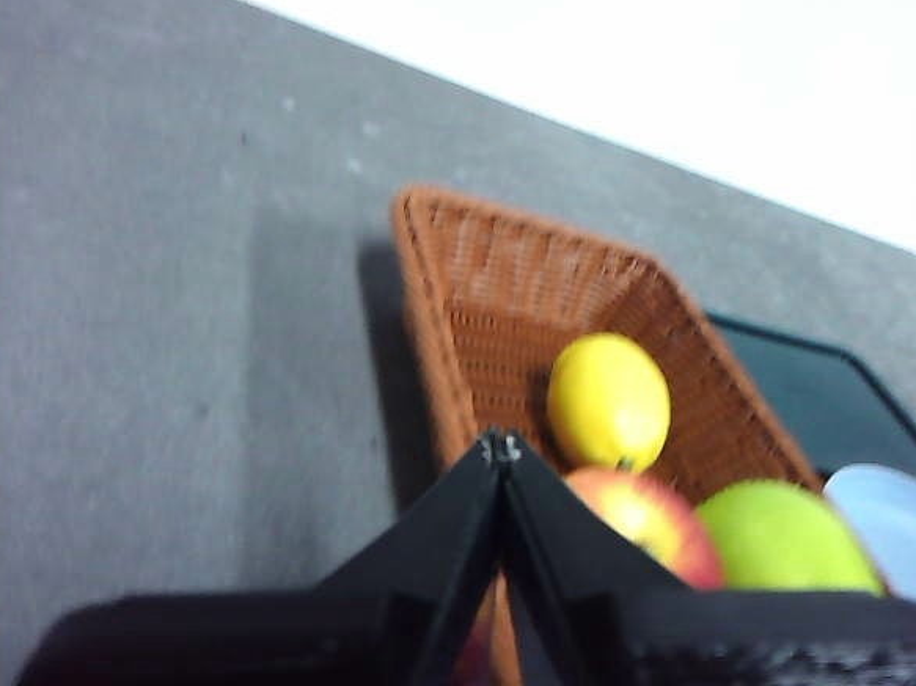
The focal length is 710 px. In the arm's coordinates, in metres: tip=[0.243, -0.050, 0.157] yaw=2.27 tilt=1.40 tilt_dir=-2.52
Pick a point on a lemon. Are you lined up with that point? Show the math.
Lemon: pixel (608, 396)
Going straight down, the gripper lands: below the picture
Offset right in the picture ≈ 0.090 m
Offset up in the picture ≈ 0.157 m
Picture right, in the arm's axes = (cos(yaw), sin(yaw)) = (cos(2.27), sin(2.27)) = (-0.644, 0.765)
Picture up, in the arm's axes = (-sin(yaw), cos(yaw)) = (-0.765, -0.644)
Move = offset right * picture right + offset up * picture up = 0.090 * (-0.644, 0.765) + 0.157 * (-0.765, -0.644) = (-0.178, -0.032) m
New position = tip + move = (0.243, -0.050) + (-0.178, -0.032) = (0.065, -0.082) m
Distance to move = sqrt((-0.178)^2 + (-0.032)^2) = 0.181 m
Lined up (within 0.02 m)? 0.181 >= 0.02, so no
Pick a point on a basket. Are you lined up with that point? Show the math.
Basket: pixel (508, 284)
Going straight down, the gripper lands: below the picture
Offset right in the picture ≈ 0.053 m
Offset up in the picture ≈ 0.276 m
Picture right, in the arm's axes = (cos(yaw), sin(yaw)) = (cos(2.27), sin(2.27)) = (-0.644, 0.765)
Picture up, in the arm's axes = (-sin(yaw), cos(yaw)) = (-0.765, -0.644)
Move = offset right * picture right + offset up * picture up = 0.053 * (-0.644, 0.765) + 0.276 * (-0.765, -0.644) = (-0.245, -0.137) m
New position = tip + move = (0.243, -0.050) + (-0.245, -0.137) = (-0.002, -0.187) m
Distance to move = sqrt((-0.245)^2 + (-0.137)^2) = 0.281 m
Lined up (within 0.02 m)? 0.281 >= 0.02, so no
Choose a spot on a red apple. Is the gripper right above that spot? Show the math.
Red apple: pixel (637, 504)
Going straight down, the gripper lands: below the picture
Offset right in the picture ≈ 0.081 m
Offset up in the picture ≈ 0.077 m
Picture right, in the arm's axes = (cos(yaw), sin(yaw)) = (cos(2.27), sin(2.27)) = (-0.644, 0.765)
Picture up, in the arm's axes = (-sin(yaw), cos(yaw)) = (-0.765, -0.644)
Move = offset right * picture right + offset up * picture up = 0.081 * (-0.644, 0.765) + 0.077 * (-0.765, -0.644) = (-0.111, 0.012) m
New position = tip + move = (0.243, -0.050) + (-0.111, 0.012) = (0.132, -0.038) m
Distance to move = sqrt((-0.111)^2 + 0.012^2) = 0.112 m
Lined up (within 0.02 m)? 0.112 >= 0.02, so no
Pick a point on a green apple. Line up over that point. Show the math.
Green apple: pixel (780, 537)
Going straight down, the gripper lands: below the picture
Offset right in the picture ≈ 0.144 m
Offset up in the picture ≈ 0.084 m
Picture right, in the arm's axes = (cos(yaw), sin(yaw)) = (cos(2.27), sin(2.27)) = (-0.644, 0.765)
Picture up, in the arm's axes = (-sin(yaw), cos(yaw)) = (-0.765, -0.644)
Move = offset right * picture right + offset up * picture up = 0.144 * (-0.644, 0.765) + 0.084 * (-0.765, -0.644) = (-0.157, 0.056) m
New position = tip + move = (0.243, -0.050) + (-0.157, 0.056) = (0.086, 0.006) m
Distance to move = sqrt((-0.157)^2 + 0.056^2) = 0.167 m
Lined up to begin with (within 0.02 m)? 0.167 >= 0.02, so no
